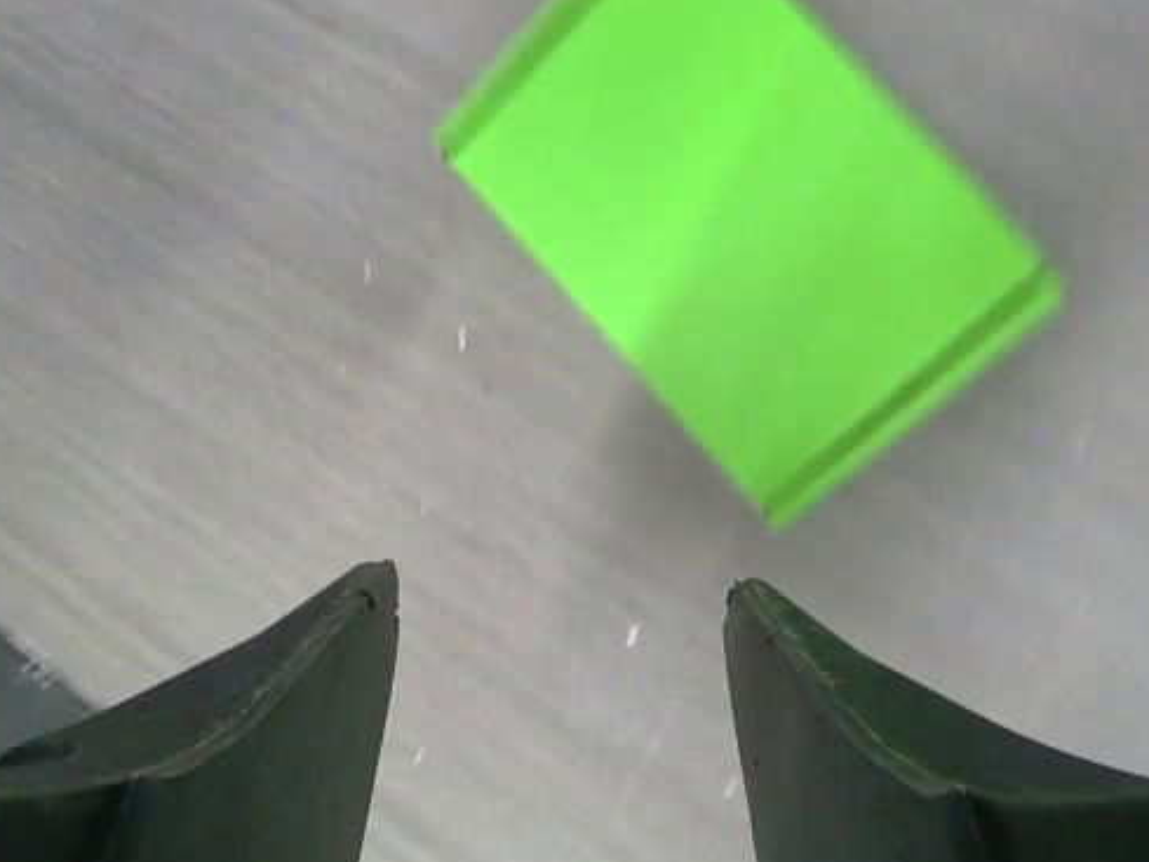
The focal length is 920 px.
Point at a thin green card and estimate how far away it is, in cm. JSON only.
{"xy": [802, 273], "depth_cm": 20.5}
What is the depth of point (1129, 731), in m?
0.222
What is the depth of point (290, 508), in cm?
27.7
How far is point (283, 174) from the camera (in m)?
0.264
